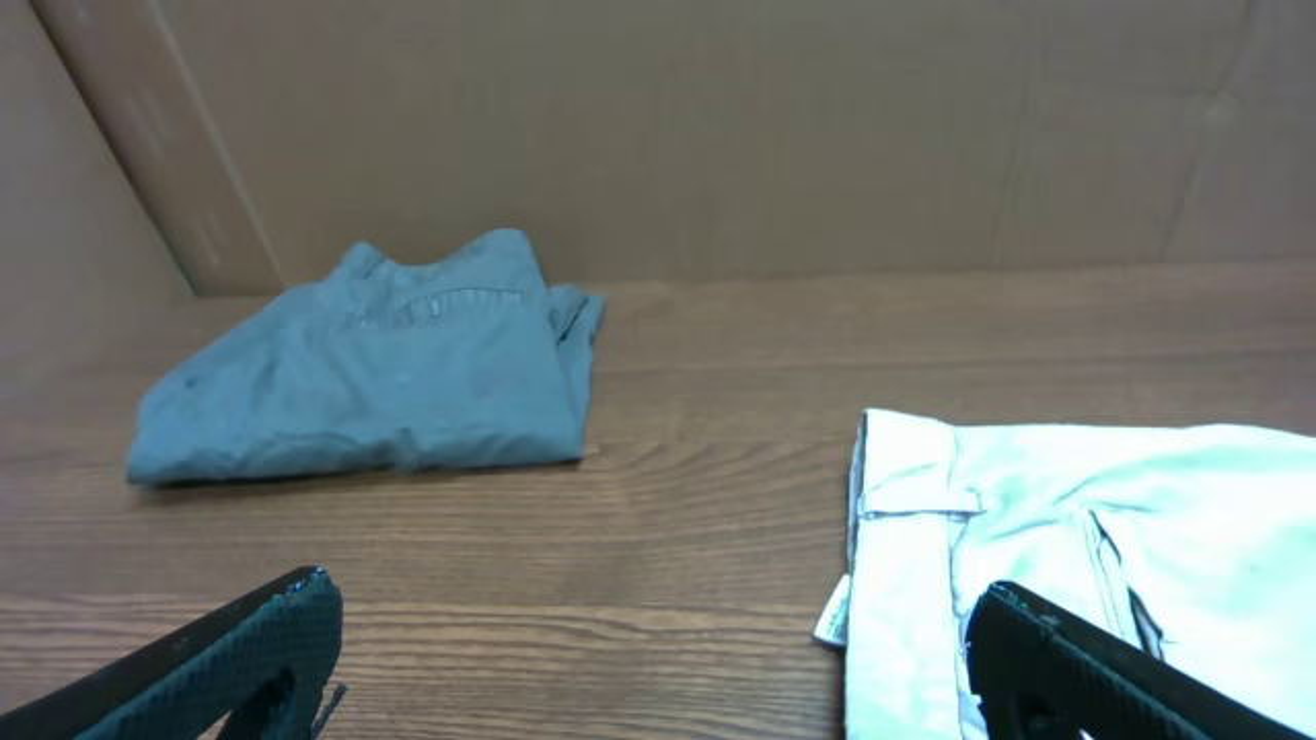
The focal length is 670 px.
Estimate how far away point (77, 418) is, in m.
0.48
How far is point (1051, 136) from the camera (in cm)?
52.2
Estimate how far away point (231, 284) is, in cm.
66.1
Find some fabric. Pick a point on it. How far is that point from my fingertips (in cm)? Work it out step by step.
Where the fingertips would meet: pixel (652, 608), depth ≈ 9.5 cm
Fabric: pixel (404, 368), depth ≈ 43.7 cm
Forward = object depth - fingertip depth = 43.7 - 9.5 = 34.2 cm
Right of the fingertips ≈ -16.7 cm
Down from the fingertips ≈ -3.6 cm
Straight-line distance = sqrt(forward^2 + right^2 + down^2) = sqrt(34.2^2 + (-16.7)^2 + (-3.6)^2) = 38.2 cm
